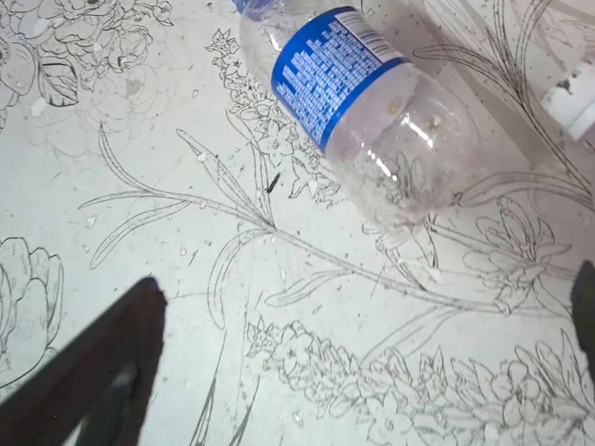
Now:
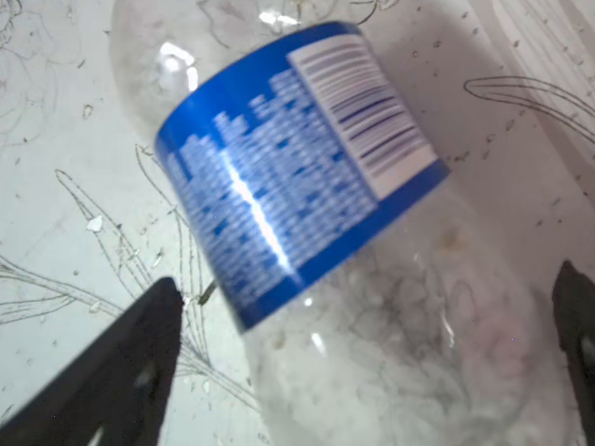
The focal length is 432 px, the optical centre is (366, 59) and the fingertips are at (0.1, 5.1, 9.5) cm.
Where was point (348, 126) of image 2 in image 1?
[365, 39]
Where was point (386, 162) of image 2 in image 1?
[384, 51]
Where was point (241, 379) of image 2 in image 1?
[294, 232]
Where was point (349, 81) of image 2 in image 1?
[361, 26]
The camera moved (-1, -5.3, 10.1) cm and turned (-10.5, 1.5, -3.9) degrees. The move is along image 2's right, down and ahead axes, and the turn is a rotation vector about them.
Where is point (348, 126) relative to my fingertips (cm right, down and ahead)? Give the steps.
In image 1: (365, 39)
Lens distortion: small
Corrected for the turn = (365, 39) rotated by (10.5, -1.5, 3.9) degrees = (358, -42)
Disparity in y = -42 - 126 = -168 px
Pixels from centre = -42 - 59 = -101 px
Depth = (focal length · move down - pixels from centre · move ahead) / disparity = (432 · (-5.3) - (-101) · 10.1) / (-168) = (-2289.6 - (-1020.1)) / (-168) = -1269.5 / (-168) = 7.6 cm
Right of the camera = (x - centre x) · depth / focal length = (348 - 366) · 7.6 / 432 = -0.3 cm
Down from the camera = (y - centre y) · depth / focal length = (126 - 59) · 7.6 / 432 = 1.2 cm
From the fingertips = (right, down, depth) - fingertips = (-0.3, 1.2, 7.6) - (0.1, 5.1, 9.5) = (-0.4, -3.9, -1.9) cm
Between the fingers? no
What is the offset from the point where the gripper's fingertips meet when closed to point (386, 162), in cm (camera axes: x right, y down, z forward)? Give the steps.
In image 1: (384, 51)
Lens distortion: small
Corrected for the turn = (384, 51) rotated by (10.5, -1.5, 3.9) degrees = (376, -28)
Disparity in y = -28 - 162 = -190 px
Pixels from centre = -28 - 59 = -87 px
Depth = (focal length · move down - pixels from centre · move ahead) / disparity = (432 · (-5.3) - (-87) · 10.1) / (-190) = (-2289.6 - (-878.7)) / (-190) = -1410.9 / (-190) = 7.4 cm
Right of the camera ≈ 0.4 cm
Down from the camera ≈ 1.6 cm
From the fingertips = (right, down, depth) - fingertips = (0.4, 1.6, 7.4) - (0.1, 5.1, 9.5) = (0.3, -3.5, -2.1) cm
Between the fingers? no
